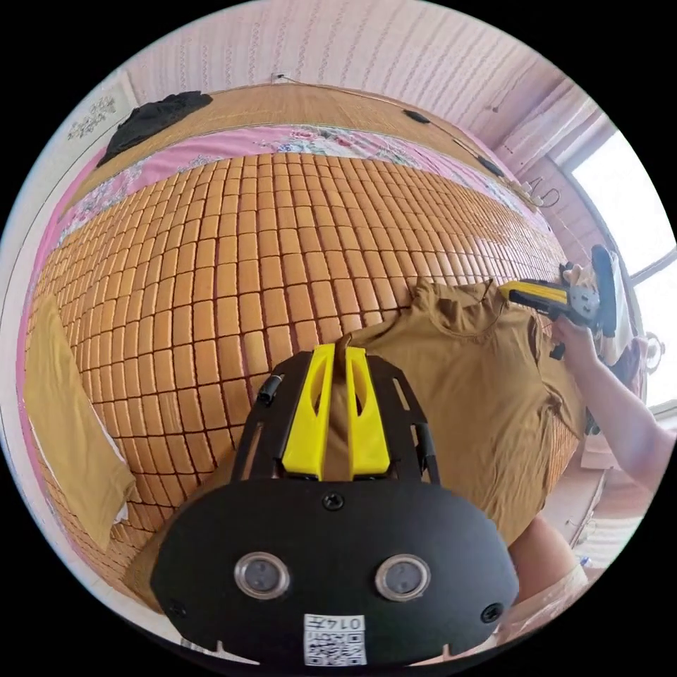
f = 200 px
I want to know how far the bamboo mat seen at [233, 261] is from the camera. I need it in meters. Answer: In this image, the depth of the bamboo mat seen at [233, 261] is roughly 0.209 meters.
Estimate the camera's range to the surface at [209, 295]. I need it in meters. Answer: Looking through the camera, the surface at [209, 295] is about 0.194 meters away.
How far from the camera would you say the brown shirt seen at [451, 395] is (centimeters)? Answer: The camera sees the brown shirt seen at [451, 395] at a depth of 25.1 centimeters.
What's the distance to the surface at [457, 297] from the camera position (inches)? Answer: From where the picture was taken, the surface at [457, 297] is about 11.3 inches away.
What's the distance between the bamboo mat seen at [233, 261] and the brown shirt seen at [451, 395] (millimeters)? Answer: The Euclidean distance from the bamboo mat seen at [233, 261] to the brown shirt seen at [451, 395] measures 339 millimeters.
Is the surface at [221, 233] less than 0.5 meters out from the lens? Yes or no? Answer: yes
